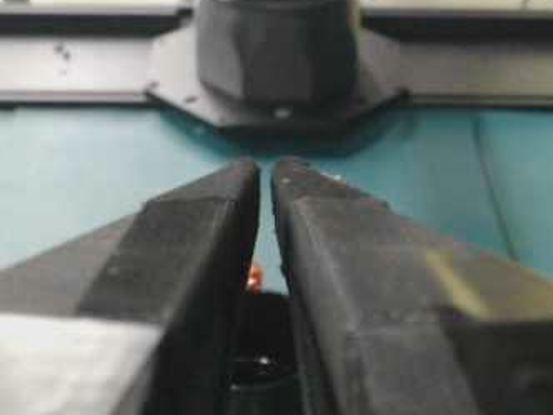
**Question:** In this picture, how far from the camera is point (513, 95), in m?
**Answer:** 0.825 m

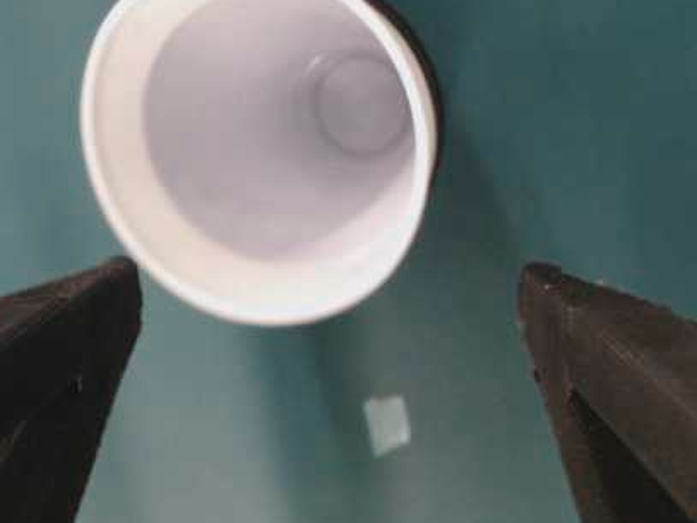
**Question:** In this picture, how far from the camera is point (430, 426), in m?
**Answer:** 0.332 m

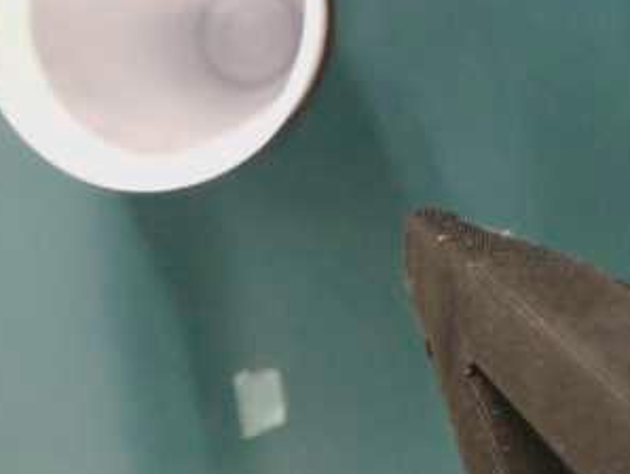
**Question:** In this picture, how far from the camera is point (256, 250), in m?
**Answer:** 0.362 m

